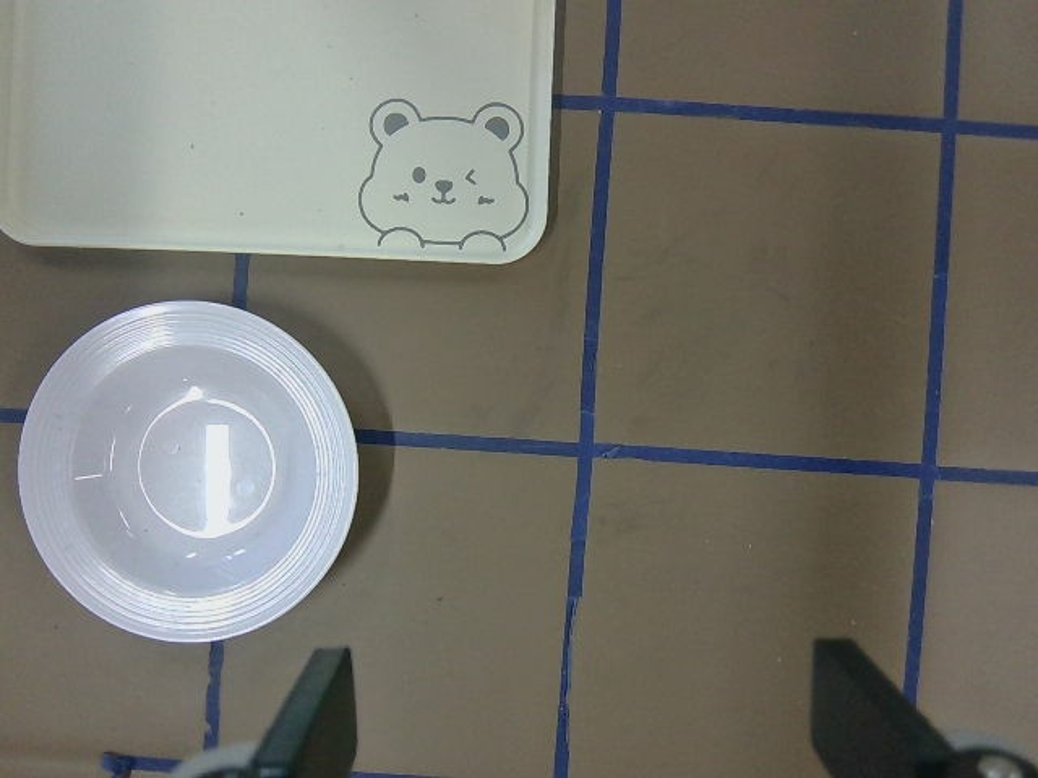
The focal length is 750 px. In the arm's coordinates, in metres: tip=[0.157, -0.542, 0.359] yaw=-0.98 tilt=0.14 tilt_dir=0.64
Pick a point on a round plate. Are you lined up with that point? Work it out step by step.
Round plate: pixel (188, 453)
Going straight down, the gripper lands at: (546, 496)
Error right in the picture ≈ -0.246 m
Error up in the picture ≈ 0.034 m
Picture right, in the arm's axes = (cos(yaw), sin(yaw)) = (cos(-0.98), sin(-0.98)) = (0.557, -0.830)
Picture up, in the arm's axes = (-sin(yaw), cos(yaw)) = (0.830, 0.557)
Move = error right × picture right + error up × picture up = -0.246 × (0.557, -0.830) + 0.034 × (0.830, 0.557) = (-0.109, 0.223) m
New position = tip + move = (0.157, -0.542) + (-0.109, 0.223) = (0.048, -0.319) m
Length of the move = √((-0.109)² + 0.223²) = 0.248 m
Lined up (within 0.02 m)? 0.248 ≥ 0.02, so no
